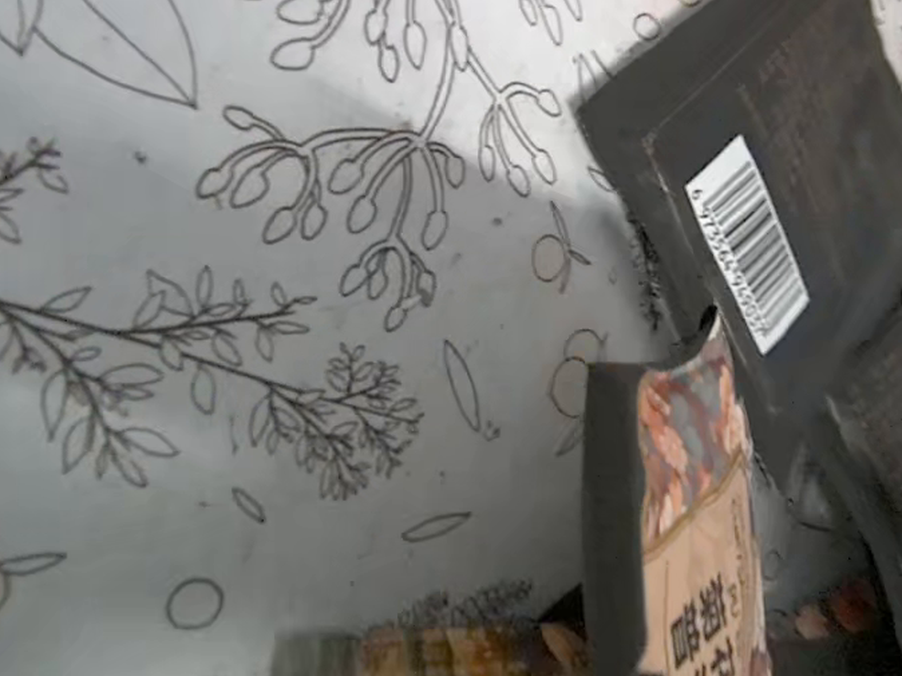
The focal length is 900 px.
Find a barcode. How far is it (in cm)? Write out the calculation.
Position in the image: (730, 197)
Edge pixels: (712, 159), (786, 330)
Size in pixels = sqrt((786 - 712)^2 + (330 - 159)^2) = 186 px
Actual size ≈ 3.5 cm
Distance from the camera = focal length * actual size / size in pixels = 900 * 3.5 / 186 = 16.9 cm
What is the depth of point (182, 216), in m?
0.10
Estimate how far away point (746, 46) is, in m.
0.17
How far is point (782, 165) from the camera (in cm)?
17.1
